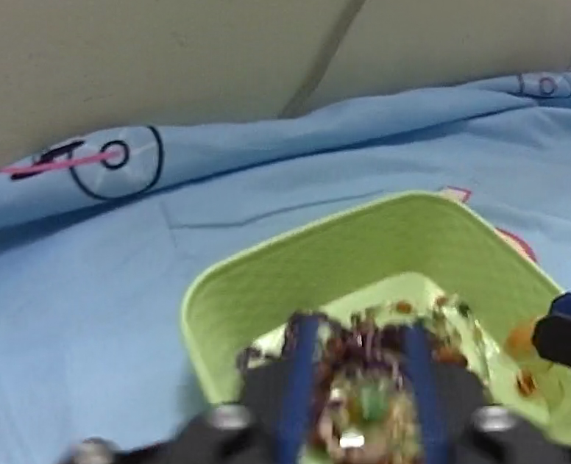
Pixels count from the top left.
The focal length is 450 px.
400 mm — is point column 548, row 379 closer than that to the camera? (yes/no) Yes
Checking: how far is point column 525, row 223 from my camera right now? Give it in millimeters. 306
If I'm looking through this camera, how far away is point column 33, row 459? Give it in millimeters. 190
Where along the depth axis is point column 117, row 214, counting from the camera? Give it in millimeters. 302
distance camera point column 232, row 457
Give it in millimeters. 74
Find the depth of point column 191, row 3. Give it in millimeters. 274
